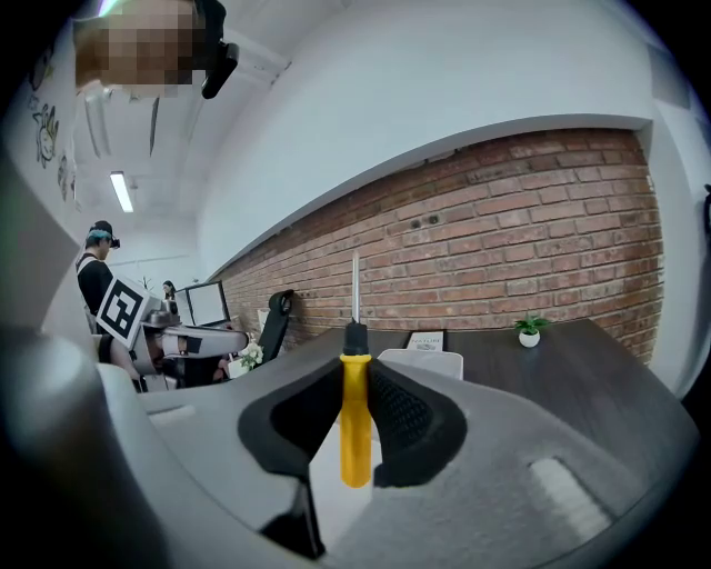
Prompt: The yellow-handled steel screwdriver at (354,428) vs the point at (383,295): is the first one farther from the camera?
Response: No.

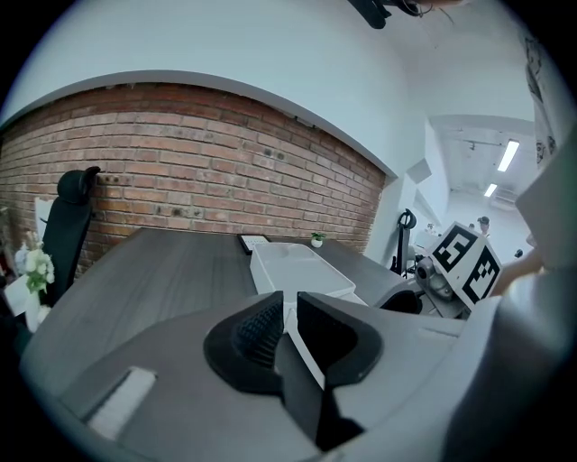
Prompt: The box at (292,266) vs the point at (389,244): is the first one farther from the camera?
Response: No.

